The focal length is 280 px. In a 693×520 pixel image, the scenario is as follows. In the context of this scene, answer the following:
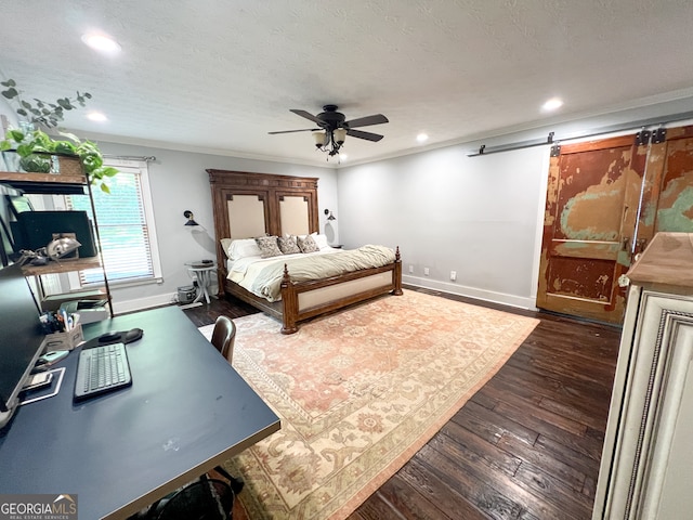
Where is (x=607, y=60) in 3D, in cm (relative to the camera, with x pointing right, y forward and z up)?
(192, 202, 146)

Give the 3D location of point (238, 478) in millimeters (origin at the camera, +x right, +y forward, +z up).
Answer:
(-578, 1477, -1171)

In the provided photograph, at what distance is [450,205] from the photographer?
175 inches

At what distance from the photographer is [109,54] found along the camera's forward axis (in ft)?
6.05

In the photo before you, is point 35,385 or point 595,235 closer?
point 35,385

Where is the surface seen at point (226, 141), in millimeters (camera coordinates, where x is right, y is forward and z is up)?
(-1772, 4074, 1756)

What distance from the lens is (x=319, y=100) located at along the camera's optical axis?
8.70 feet

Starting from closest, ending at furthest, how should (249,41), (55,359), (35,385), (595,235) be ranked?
(35,385) < (55,359) < (249,41) < (595,235)

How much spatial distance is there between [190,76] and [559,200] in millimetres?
4103

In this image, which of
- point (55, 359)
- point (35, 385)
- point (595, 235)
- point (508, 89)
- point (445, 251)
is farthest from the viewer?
point (445, 251)

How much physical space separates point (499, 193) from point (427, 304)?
1.88 meters

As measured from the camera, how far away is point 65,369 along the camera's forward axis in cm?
115

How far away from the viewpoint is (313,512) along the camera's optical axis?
130 centimetres

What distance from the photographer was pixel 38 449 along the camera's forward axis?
76 centimetres

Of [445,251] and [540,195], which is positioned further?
[445,251]

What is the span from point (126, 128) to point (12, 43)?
182 centimetres

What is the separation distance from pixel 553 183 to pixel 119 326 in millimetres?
4484

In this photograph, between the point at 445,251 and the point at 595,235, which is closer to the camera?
the point at 595,235

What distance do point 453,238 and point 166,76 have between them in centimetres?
406

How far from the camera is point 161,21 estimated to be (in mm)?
1546

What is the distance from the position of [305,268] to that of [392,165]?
291 cm

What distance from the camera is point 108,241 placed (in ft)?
12.4

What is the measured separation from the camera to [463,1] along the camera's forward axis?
145 centimetres
